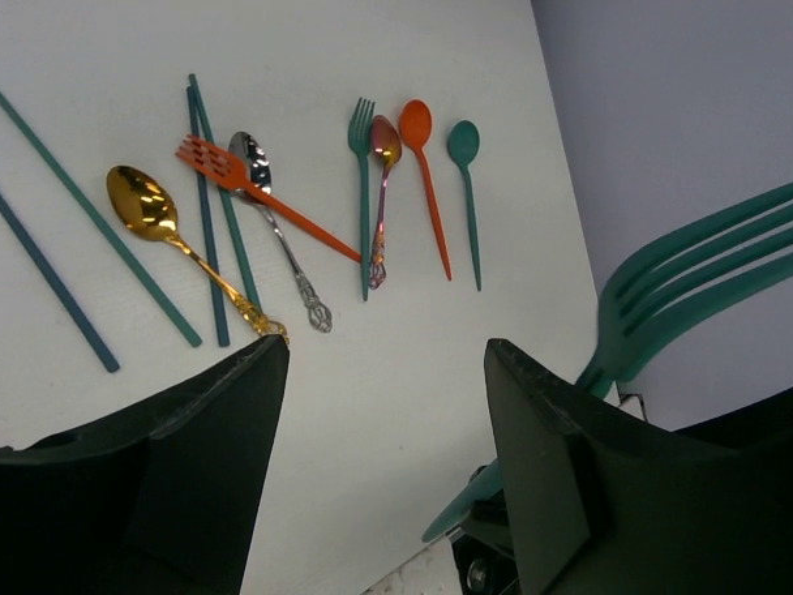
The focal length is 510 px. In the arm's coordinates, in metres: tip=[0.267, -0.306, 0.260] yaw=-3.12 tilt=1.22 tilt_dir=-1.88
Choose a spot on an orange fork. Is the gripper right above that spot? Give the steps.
Orange fork: pixel (205, 157)
Spot straight below the gripper: (151, 373)
Offset right in the image ≈ 0.016 m
Offset up in the image ≈ 0.150 m
Image right, in the arm's axes = (cos(yaw), sin(yaw)) = (cos(-3.12), sin(-3.12)) = (-1.000, -0.022)
Image up, in the arm's axes = (-sin(yaw), cos(yaw)) = (0.022, -1.000)
Move = offset right × image right + offset up × image up = 0.016 × (-1.000, -0.022) + 0.150 × (0.022, -1.000) = (-0.013, -0.150) m
Goal = tip + move = (0.267, -0.306) + (-0.013, -0.150) = (0.254, -0.456) m
Length of the move = √((-0.013)² + (-0.150)²) = 0.151 m
Lined up (within 0.02 m)? 0.151 ≥ 0.02, so no
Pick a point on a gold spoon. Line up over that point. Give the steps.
Gold spoon: pixel (144, 206)
Spot straight below the gripper: (151, 373)
Offset right in the image ≈ -0.020 m
Offset up in the image ≈ 0.101 m
Image right, in the arm's axes = (cos(yaw), sin(yaw)) = (cos(-3.12), sin(-3.12)) = (-1.000, -0.022)
Image up, in the arm's axes = (-sin(yaw), cos(yaw)) = (0.022, -1.000)
Move = offset right × image right + offset up × image up = -0.020 × (-1.000, -0.022) + 0.101 × (0.022, -1.000) = (0.022, -0.101) m
Goal = tip + move = (0.267, -0.306) + (0.022, -0.101) = (0.289, -0.407) m
Length of the move = √(0.022² + (-0.101)²) = 0.103 m
Lined up already (within 0.02 m)? 0.103 ≥ 0.02, so no
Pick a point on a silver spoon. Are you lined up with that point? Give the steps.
Silver spoon: pixel (245, 148)
Spot straight below the gripper: (151, 373)
Offset right in the image ≈ 0.039 m
Offset up in the image ≈ 0.159 m
Image right, in the arm's axes = (cos(yaw), sin(yaw)) = (cos(-3.12), sin(-3.12)) = (-1.000, -0.022)
Image up, in the arm's axes = (-sin(yaw), cos(yaw)) = (0.022, -1.000)
Move = offset right × image right + offset up × image up = 0.039 × (-1.000, -0.022) + 0.159 × (0.022, -1.000) = (-0.036, -0.160) m
Goal = tip + move = (0.267, -0.306) + (-0.036, -0.160) = (0.231, -0.466) m
Length of the move = √((-0.036)² + (-0.160)²) = 0.164 m
Lined up (within 0.02 m)? 0.164 ≥ 0.02, so no
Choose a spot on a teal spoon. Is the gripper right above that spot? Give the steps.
Teal spoon: pixel (463, 141)
Spot straight below the gripper: (151, 373)
Offset right in the image ≈ 0.267 m
Offset up in the image ≈ 0.243 m
Image right, in the arm's axes = (cos(yaw), sin(yaw)) = (cos(-3.12), sin(-3.12)) = (-1.000, -0.022)
Image up, in the arm's axes = (-sin(yaw), cos(yaw)) = (0.022, -1.000)
Move = offset right × image right + offset up × image up = 0.267 × (-1.000, -0.022) + 0.243 × (0.022, -1.000) = (-0.262, -0.249) m
Goal = tip + move = (0.267, -0.306) + (-0.262, -0.249) = (0.005, -0.555) m
Length of the move = √((-0.262)² + (-0.249)²) = 0.361 m
Lined up (within 0.02 m)? 0.361 ≥ 0.02, so no
